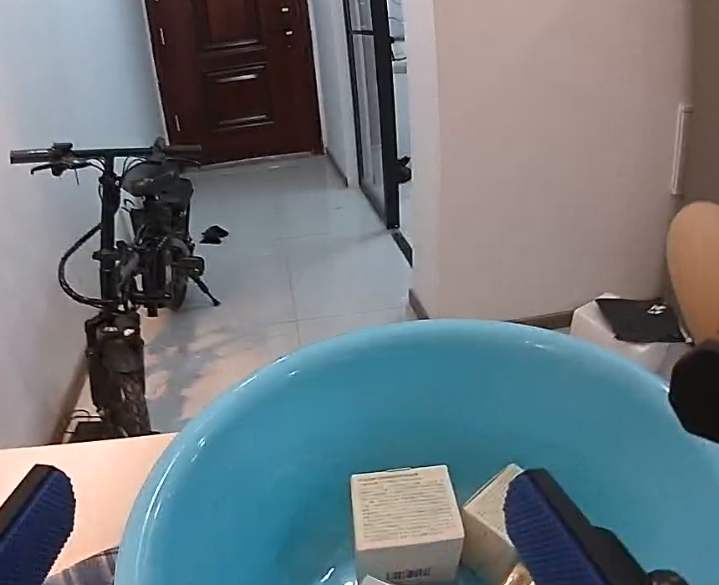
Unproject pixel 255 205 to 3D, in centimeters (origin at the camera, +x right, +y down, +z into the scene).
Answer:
(-62.2, -53.1, 303.6)

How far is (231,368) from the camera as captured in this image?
1.675m

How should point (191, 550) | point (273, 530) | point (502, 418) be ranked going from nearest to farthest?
point (191, 550)
point (273, 530)
point (502, 418)

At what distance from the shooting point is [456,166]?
143.1cm

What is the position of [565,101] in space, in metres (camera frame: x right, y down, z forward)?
(0.632, -0.569, 1.381)

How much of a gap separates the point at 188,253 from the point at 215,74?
222.9 cm

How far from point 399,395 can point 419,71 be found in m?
1.340

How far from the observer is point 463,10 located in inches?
47.81

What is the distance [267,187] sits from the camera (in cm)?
332.9

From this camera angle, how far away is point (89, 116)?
6.330 feet

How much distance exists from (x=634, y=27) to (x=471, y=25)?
0.582 metres

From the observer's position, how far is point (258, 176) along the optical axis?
11.752 ft

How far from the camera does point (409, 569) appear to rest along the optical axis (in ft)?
0.836

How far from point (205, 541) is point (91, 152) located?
3.650 feet

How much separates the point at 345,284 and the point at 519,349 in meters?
1.847

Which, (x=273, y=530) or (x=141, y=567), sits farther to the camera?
(x=273, y=530)

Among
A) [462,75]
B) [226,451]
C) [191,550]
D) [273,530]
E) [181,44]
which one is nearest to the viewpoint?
[191,550]

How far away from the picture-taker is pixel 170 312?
200.8cm

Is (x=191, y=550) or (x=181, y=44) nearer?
(x=191, y=550)

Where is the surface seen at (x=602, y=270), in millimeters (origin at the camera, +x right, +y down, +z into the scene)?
(878, -86, 1699)

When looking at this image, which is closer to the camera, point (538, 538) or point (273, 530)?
point (538, 538)

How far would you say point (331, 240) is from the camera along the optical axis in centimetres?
255.1

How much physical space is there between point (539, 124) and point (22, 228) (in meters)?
1.572
